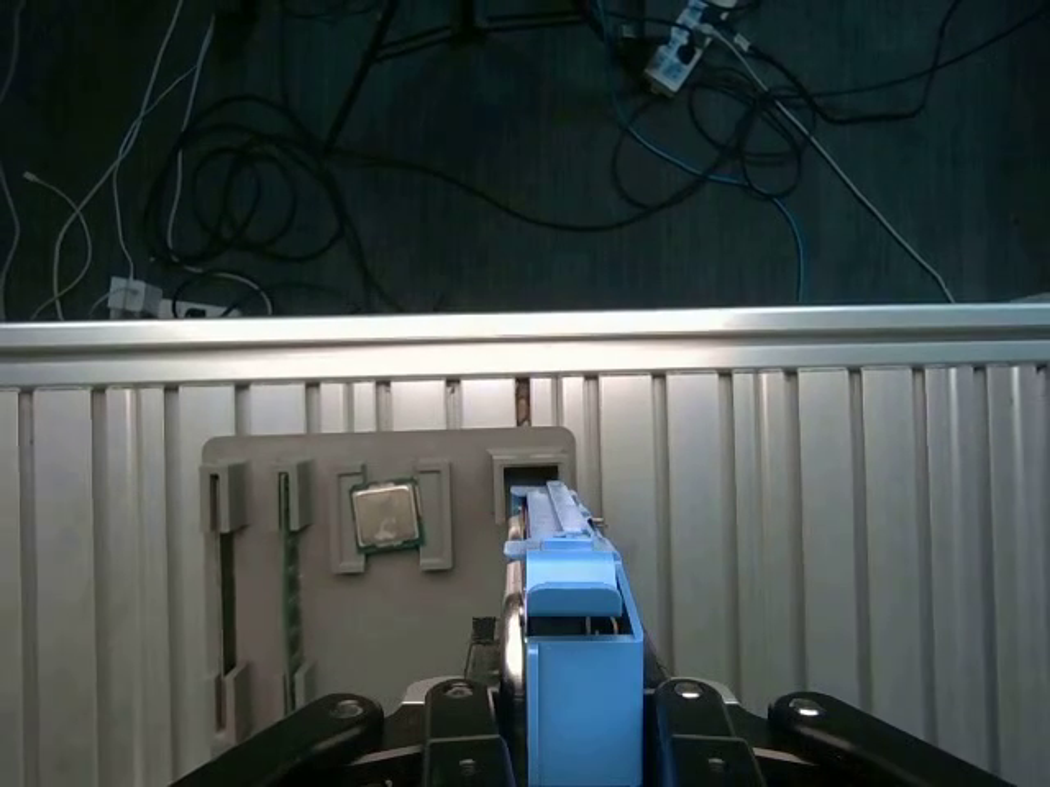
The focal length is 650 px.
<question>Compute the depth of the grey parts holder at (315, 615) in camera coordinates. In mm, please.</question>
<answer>approx. 357 millimeters</answer>
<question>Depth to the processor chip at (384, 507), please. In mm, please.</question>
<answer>approx. 350 millimeters</answer>
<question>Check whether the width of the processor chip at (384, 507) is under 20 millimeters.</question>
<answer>no</answer>
